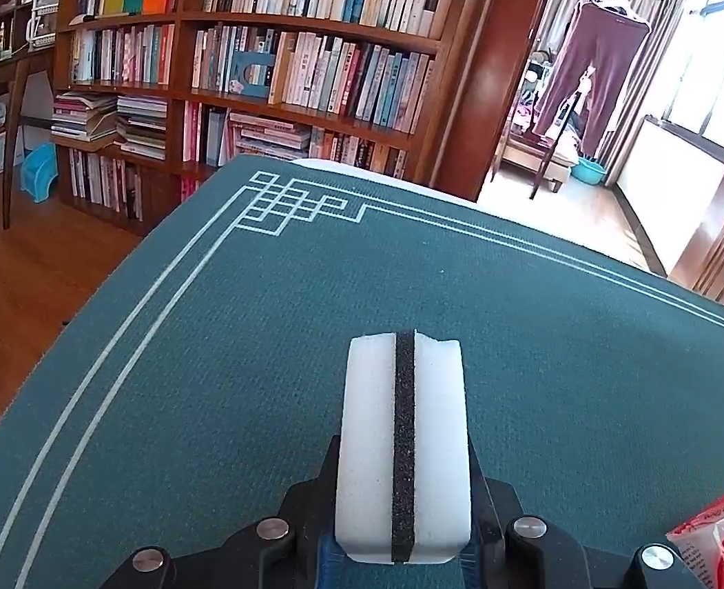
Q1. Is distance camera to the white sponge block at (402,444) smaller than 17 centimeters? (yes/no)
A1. yes

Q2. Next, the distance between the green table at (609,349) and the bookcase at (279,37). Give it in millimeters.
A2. The actual distance between the green table at (609,349) and the bookcase at (279,37) is close to 1136 millimeters.

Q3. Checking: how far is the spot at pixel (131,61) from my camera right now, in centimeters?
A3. The spot at pixel (131,61) is at a depth of 118.8 centimeters.

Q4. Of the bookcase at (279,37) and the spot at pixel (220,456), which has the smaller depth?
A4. In this photo, of the bookcase at (279,37) and the spot at pixel (220,456), the one closer to the camera is the spot at pixel (220,456).

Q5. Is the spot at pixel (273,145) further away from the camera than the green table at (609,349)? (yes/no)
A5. yes

